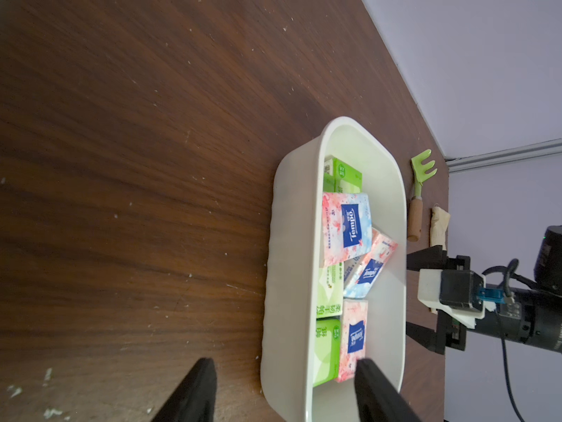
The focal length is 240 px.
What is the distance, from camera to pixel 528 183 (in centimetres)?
63.0

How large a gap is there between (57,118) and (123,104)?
3.2 cm

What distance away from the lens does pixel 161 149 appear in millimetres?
158

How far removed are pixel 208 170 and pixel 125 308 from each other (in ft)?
0.317

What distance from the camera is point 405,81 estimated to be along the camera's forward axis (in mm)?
516

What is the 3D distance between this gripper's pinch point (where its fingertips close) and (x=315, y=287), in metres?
0.065

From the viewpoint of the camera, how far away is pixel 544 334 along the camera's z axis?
0.720 ft

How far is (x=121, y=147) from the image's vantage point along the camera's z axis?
143mm

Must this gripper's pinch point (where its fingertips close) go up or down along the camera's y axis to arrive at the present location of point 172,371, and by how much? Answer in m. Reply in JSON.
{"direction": "down", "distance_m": 0.040}

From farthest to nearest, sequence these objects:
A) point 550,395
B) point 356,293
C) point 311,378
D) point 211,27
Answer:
point 550,395
point 356,293
point 211,27
point 311,378

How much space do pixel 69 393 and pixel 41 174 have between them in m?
0.101

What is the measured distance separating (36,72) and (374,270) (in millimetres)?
292

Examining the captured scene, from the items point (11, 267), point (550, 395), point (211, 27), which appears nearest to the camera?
point (11, 267)

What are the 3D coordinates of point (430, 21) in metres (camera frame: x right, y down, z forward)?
(0.255, -0.300, 0.410)

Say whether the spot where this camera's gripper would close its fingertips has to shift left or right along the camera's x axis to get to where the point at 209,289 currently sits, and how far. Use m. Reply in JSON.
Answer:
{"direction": "left", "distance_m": 0.055}

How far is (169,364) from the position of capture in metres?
0.148

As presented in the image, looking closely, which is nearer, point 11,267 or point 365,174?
point 11,267

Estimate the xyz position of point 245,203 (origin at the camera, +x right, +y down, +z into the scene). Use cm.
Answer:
(-2.9, -0.5, 19.8)

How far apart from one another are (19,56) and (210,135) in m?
0.094

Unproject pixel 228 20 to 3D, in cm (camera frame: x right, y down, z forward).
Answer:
(-4.2, -14.3, 20.2)

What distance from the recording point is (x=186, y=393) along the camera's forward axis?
2.81 inches

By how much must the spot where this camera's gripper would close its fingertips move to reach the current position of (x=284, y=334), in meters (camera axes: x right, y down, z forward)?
(-0.001, 0.029, 0.078)

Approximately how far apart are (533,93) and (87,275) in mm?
783

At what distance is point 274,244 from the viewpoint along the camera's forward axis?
204mm

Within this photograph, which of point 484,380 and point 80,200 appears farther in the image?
point 484,380

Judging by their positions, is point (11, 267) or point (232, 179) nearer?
point (11, 267)

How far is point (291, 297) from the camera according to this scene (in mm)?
170
